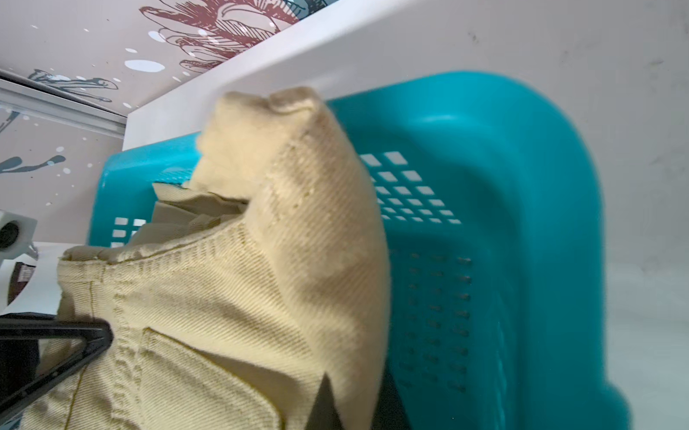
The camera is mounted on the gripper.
whether the point at (209, 34) is farther from the viewer than the point at (178, 171)
Write 1 for yes and 0 for no.
1
How far into the scene is the point at (205, 236), counting from the camera? Measure in cm.
Roughly 13.7 cm from the viewpoint.
Work out how much farther the point at (77, 48) lies from the camera than the point at (648, 119) does. Measure in cm.
About 27.0 cm.
I want to know how far the point at (281, 425) is from the camera. Measure in cm.
Depth: 12.4 cm.
Compute the depth of the point at (593, 183) in camera coordinates. Measure in cm.
6.7 cm.
